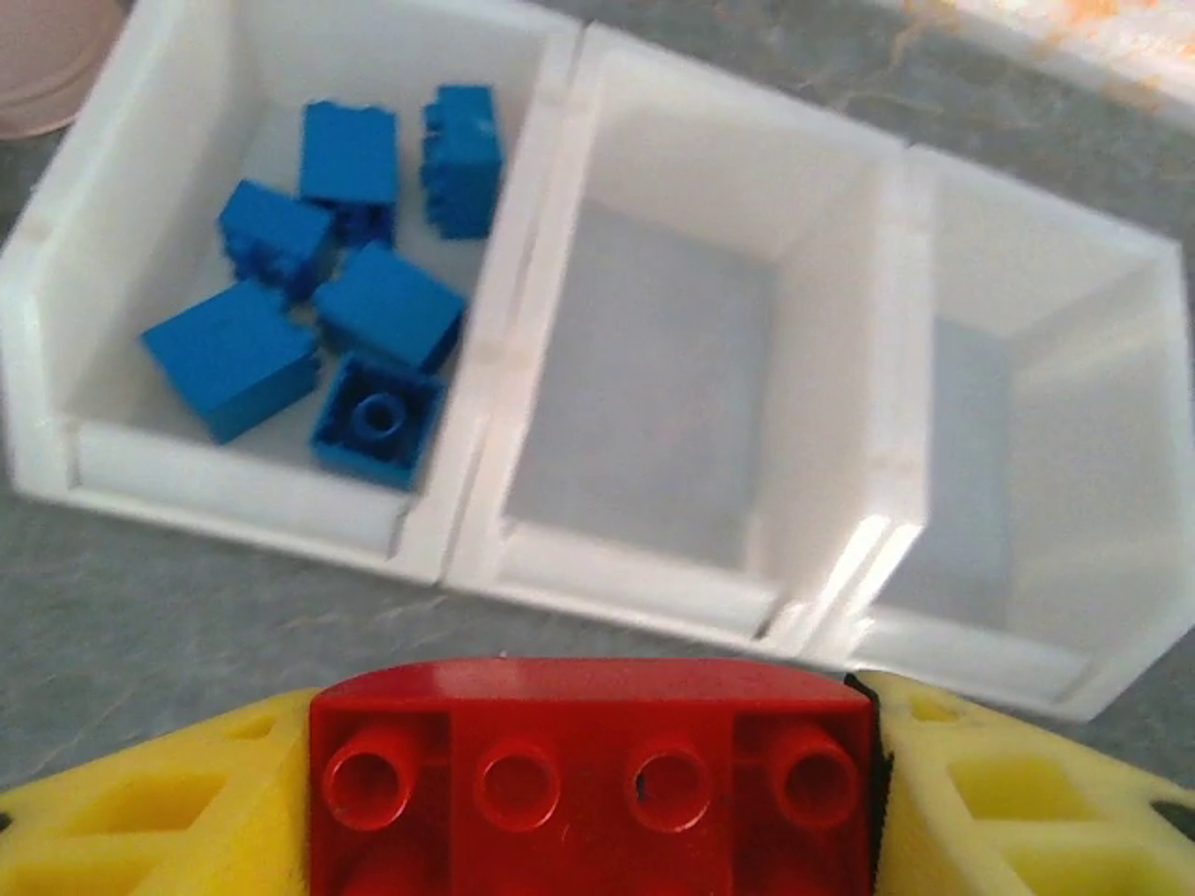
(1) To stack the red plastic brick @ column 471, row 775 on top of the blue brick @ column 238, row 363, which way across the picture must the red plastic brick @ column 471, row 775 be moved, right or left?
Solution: left
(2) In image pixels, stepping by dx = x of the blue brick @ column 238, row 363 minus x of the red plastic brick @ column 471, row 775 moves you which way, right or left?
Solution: left
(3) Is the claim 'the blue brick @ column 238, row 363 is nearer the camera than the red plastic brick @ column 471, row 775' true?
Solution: no
